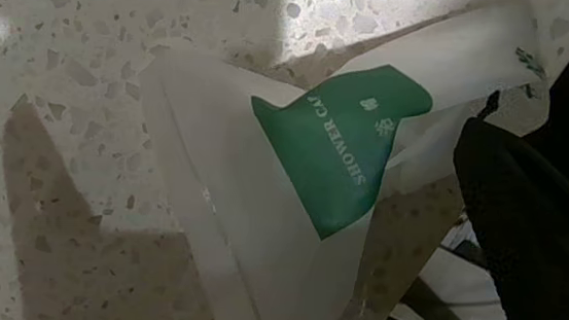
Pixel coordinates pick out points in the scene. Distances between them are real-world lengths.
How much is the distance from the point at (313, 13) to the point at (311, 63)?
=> Roughly 11 millimeters
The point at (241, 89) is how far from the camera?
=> Roughly 145 millimeters
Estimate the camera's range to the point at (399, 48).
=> Roughly 148 millimeters
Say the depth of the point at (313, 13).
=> Roughly 151 millimeters
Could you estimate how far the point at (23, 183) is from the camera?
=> Roughly 148 millimeters
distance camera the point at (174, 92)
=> Roughly 147 millimeters
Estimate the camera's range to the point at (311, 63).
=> Roughly 154 millimeters
